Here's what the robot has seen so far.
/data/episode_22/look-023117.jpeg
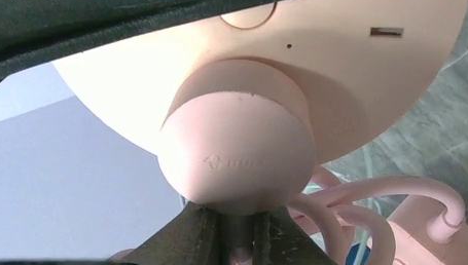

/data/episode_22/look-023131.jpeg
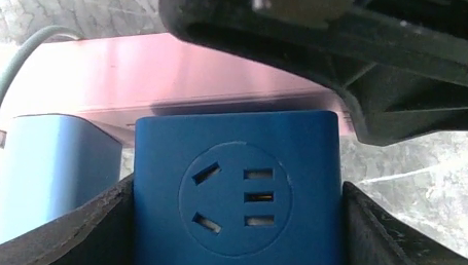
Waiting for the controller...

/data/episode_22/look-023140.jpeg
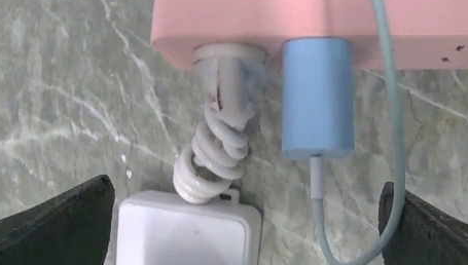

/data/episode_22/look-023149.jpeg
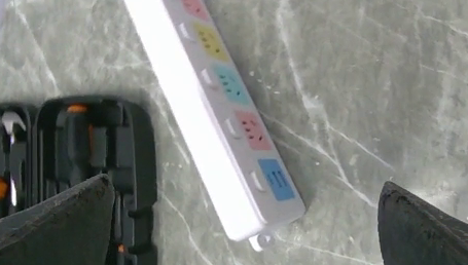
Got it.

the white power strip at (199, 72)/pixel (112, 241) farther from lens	Pixel (112, 241).
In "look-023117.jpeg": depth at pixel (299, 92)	10.8 centimetres.
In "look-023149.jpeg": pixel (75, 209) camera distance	12.1 centimetres.
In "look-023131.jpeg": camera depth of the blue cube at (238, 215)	11.9 centimetres.
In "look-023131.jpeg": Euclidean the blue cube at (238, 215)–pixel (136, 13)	14.8 centimetres.
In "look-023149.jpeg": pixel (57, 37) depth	52.2 centimetres.
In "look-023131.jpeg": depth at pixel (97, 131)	15.5 centimetres.
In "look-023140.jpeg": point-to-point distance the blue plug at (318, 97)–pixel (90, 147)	18.5 centimetres.
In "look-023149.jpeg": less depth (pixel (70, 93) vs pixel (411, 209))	Pixel (411, 209).
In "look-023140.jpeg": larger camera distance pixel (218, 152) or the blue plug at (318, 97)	Pixel (218, 152).
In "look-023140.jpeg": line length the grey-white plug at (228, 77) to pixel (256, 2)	3.1 centimetres.
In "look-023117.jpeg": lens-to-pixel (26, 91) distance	72.8 centimetres.
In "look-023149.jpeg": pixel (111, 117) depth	45.3 centimetres.
